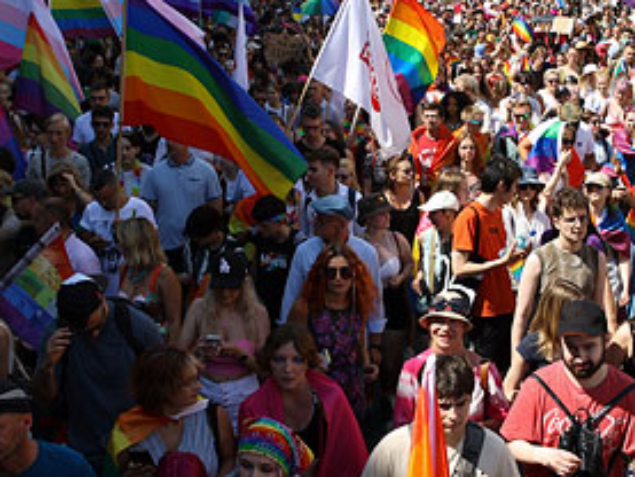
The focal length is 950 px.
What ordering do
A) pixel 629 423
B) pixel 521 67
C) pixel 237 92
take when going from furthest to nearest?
pixel 521 67, pixel 237 92, pixel 629 423

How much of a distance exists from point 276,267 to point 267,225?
25cm

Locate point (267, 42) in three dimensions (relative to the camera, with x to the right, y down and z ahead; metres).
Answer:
(-1.11, -4.42, 21.58)

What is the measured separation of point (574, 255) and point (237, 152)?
2.02 meters

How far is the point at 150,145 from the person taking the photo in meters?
10.4

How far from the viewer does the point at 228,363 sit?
4.51 meters

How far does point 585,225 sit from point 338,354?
150 cm

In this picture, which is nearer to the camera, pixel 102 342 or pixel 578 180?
pixel 102 342

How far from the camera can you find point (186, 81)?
5.72 m

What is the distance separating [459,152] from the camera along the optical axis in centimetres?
826

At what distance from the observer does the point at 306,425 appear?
12.7ft

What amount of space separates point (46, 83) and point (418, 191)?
3.35 metres

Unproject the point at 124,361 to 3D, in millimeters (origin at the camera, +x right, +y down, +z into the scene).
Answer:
(-838, 538, 4275)

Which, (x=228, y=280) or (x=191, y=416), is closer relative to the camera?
(x=191, y=416)

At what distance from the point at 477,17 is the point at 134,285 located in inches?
1005

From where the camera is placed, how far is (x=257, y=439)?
10.2 ft

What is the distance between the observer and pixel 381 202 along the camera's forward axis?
582 centimetres

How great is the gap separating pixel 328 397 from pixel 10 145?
5637mm

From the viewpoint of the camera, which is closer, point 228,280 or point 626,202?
point 228,280

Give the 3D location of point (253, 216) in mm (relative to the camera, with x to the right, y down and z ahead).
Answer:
(-380, -132, 5799)

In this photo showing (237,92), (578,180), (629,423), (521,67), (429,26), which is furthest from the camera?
(521,67)

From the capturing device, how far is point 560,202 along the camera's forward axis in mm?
5136

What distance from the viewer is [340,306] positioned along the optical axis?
504 cm
